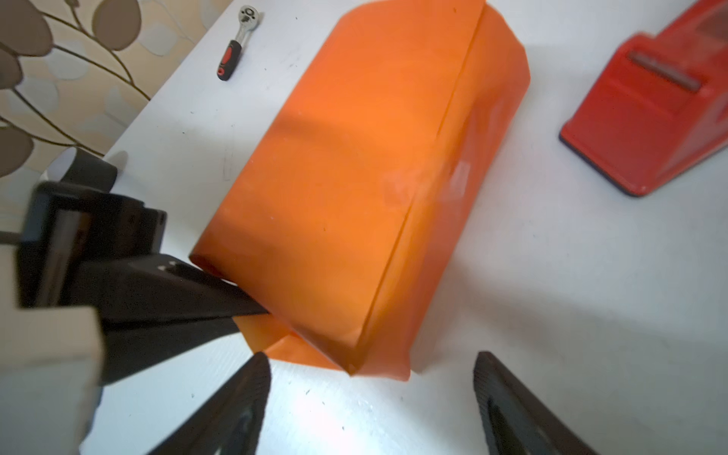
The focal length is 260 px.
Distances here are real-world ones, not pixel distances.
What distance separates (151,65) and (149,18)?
0.079 m

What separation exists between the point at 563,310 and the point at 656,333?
0.038 meters

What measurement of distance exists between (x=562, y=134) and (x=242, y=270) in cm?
21.5

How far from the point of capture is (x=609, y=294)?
0.138m

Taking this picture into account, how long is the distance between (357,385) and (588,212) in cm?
17.7

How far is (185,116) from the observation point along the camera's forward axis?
40.7cm

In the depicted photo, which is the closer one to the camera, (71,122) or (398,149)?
(398,149)

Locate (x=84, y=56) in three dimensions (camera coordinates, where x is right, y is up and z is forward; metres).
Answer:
(-0.513, 0.275, 0.453)

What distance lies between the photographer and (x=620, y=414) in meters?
0.120

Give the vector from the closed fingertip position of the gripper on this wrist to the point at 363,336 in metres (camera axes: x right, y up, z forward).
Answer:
(-0.002, 0.008, 0.005)

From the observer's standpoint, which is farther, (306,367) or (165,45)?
(165,45)

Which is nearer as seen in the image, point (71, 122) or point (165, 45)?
point (71, 122)

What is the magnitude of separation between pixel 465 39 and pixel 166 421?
331mm

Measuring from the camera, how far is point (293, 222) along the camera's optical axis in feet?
0.433

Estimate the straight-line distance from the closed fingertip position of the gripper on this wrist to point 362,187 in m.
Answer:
0.073

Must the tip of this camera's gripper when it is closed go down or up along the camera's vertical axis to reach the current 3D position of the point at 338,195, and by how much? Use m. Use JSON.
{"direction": "up", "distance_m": 0.063}

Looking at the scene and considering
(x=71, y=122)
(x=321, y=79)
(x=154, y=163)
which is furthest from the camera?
(x=71, y=122)

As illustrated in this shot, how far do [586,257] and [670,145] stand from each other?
0.063m

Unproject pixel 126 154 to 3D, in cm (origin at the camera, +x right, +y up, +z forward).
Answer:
(-41.6, 10.5, 42.9)

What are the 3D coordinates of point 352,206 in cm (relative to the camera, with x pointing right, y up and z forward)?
(-1.0, 0.7, 12.2)

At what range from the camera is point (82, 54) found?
0.451 meters

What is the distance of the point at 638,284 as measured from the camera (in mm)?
136

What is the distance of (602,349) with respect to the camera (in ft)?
0.430

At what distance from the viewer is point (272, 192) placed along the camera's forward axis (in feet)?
0.477

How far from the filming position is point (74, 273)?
105mm

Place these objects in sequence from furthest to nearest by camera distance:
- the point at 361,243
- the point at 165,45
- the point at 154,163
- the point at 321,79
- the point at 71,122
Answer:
the point at 165,45 → the point at 71,122 → the point at 154,163 → the point at 321,79 → the point at 361,243

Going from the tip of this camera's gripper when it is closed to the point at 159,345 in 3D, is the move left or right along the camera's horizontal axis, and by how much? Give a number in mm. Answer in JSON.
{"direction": "left", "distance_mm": 96}
